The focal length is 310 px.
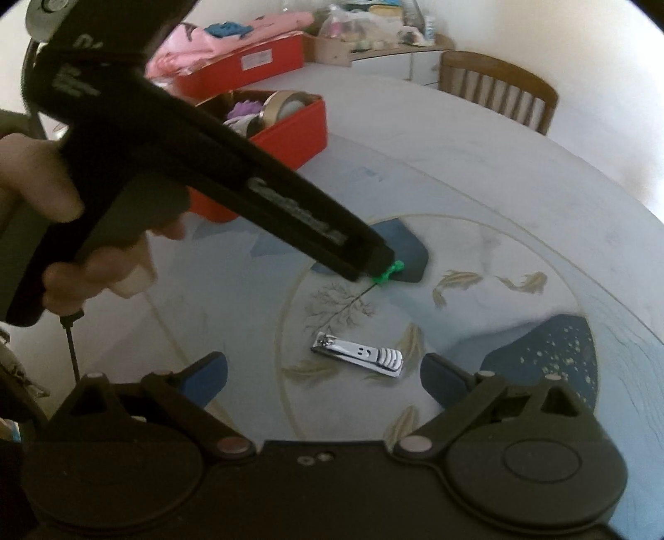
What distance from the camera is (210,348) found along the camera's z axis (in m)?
0.20

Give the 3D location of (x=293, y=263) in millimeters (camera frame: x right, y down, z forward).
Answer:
(-25, -16, 243)

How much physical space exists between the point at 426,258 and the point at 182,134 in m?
0.21

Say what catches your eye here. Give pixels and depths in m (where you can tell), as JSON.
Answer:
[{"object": "silver nail clipper", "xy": [358, 359], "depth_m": 0.187}, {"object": "pawn", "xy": [388, 272]}]

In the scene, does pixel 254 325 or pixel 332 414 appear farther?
pixel 254 325

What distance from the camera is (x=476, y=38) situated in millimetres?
771

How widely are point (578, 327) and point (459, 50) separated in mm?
1196

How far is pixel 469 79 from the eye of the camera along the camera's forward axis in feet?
2.84

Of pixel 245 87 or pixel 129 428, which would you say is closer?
pixel 129 428

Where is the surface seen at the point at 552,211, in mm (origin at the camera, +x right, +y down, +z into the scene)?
(256, -82, 272)

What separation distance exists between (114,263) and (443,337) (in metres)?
0.20

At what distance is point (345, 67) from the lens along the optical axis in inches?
24.50

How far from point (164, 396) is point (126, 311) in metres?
0.20

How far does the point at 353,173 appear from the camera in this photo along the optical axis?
31.7 cm

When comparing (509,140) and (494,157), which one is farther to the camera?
(509,140)

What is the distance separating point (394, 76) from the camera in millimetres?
760

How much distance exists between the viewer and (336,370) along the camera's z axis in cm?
18.8

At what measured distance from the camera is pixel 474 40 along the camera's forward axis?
0.78 m
